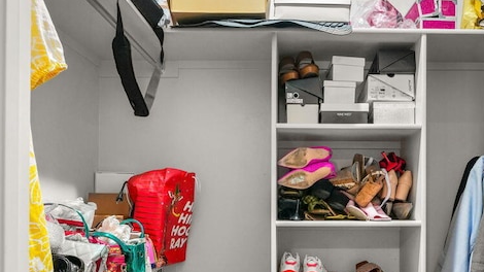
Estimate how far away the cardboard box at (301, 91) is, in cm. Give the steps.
Edge pixels: (284, 91), (322, 91)
True span ≈ 16.0 cm
Apparent span = 322 - 284 = 38 px
Focal length ≈ 540 px
Depth = focal length × true span / apparent span = 540 × 16.0 / 38 = 227.4 cm
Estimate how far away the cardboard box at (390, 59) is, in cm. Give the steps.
Edge pixels: (370, 67), (415, 67)
True span ≈ 19.7 cm
Apparent span = 415 - 370 = 45 px
Depth = focal length × true span / apparent span = 540 × 19.7 / 45 = 236.4 cm
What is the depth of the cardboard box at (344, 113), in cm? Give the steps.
Edge pixels: (319, 113), (368, 113)
True span ≈ 20.3 cm
Apparent span = 368 - 319 = 49 px
Depth = focal length × true span / apparent span = 540 × 20.3 / 49 = 223.7 cm
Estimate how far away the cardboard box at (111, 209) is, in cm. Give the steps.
Edge pixels: (87, 202), (127, 202)
True span ≈ 16.4 cm
Apparent span = 127 - 87 = 40 px
Depth = focal length × true span / apparent span = 540 × 16.4 / 40 = 221.4 cm
